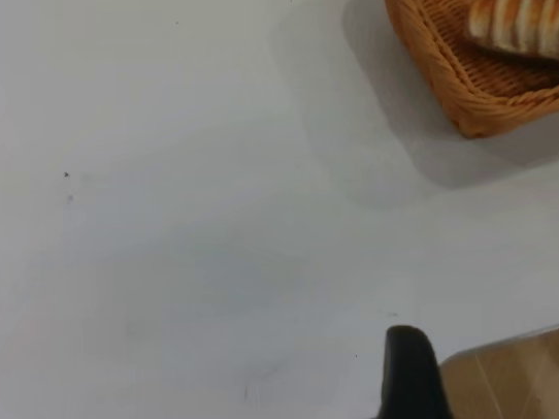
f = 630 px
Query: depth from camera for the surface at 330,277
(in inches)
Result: Somewhere near 17.4 in.
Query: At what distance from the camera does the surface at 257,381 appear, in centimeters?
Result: 41.3 cm, roughly.
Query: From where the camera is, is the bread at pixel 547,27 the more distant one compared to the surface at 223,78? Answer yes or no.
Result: no
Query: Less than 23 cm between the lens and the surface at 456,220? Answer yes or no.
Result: no
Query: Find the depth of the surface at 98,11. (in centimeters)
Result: 54.8 cm or so.
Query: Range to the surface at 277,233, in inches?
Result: The camera is 18.0 in from the surface at 277,233.
